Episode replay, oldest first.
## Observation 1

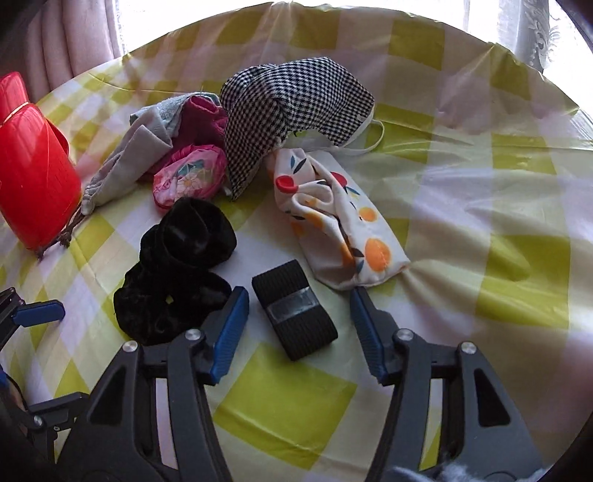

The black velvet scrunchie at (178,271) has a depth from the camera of 10.5 cm.
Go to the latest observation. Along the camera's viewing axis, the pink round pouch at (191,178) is 15.9 cm out.
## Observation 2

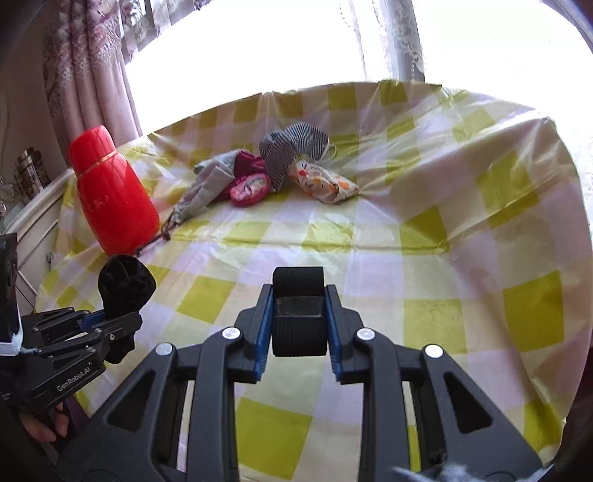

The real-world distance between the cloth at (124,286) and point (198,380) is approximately 15.1 cm.
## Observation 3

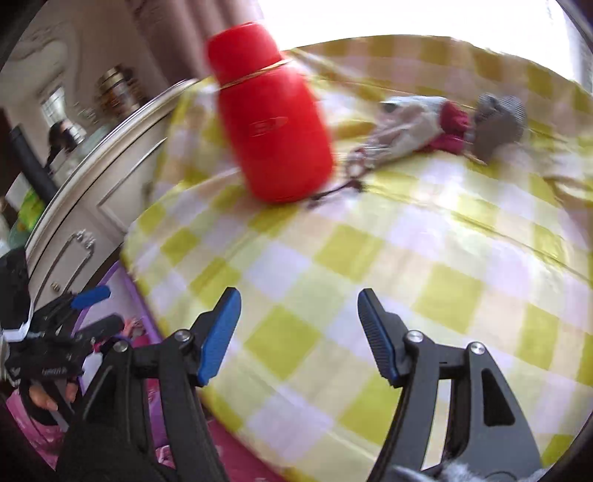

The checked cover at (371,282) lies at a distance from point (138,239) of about 37.6 cm.
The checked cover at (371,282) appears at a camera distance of 19.8 cm.
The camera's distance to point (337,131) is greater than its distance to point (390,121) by 7.5 cm.
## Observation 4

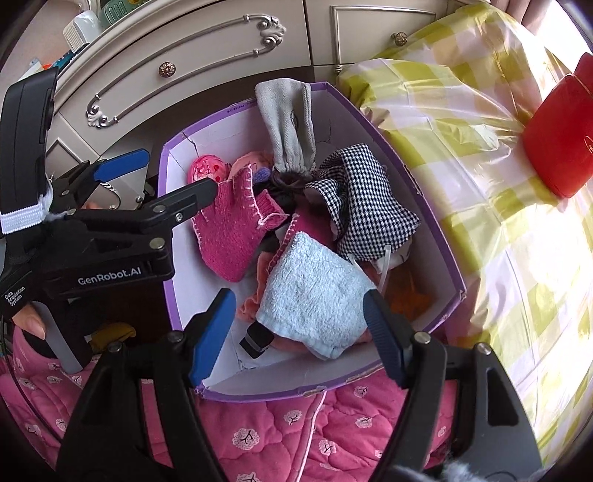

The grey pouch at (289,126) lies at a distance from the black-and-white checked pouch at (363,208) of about 14.1 cm.
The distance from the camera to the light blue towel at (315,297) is 19.2 cm.
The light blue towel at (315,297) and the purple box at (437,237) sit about 11.9 cm from each other.
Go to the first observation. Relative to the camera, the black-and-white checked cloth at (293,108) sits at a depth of 12.9 cm.
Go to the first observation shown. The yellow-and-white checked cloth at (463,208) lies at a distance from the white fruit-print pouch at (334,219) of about 8.8 cm.
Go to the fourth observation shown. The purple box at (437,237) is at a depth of 16.9 cm.
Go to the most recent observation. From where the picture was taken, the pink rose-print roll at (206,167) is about 29.5 cm away.
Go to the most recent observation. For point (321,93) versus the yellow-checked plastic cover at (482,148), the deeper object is point (321,93).
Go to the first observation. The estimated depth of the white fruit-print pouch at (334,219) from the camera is 12.4 cm.
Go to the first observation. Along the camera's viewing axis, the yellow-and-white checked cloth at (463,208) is 11.9 cm out.
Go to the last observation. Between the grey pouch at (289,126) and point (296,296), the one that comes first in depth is point (296,296).
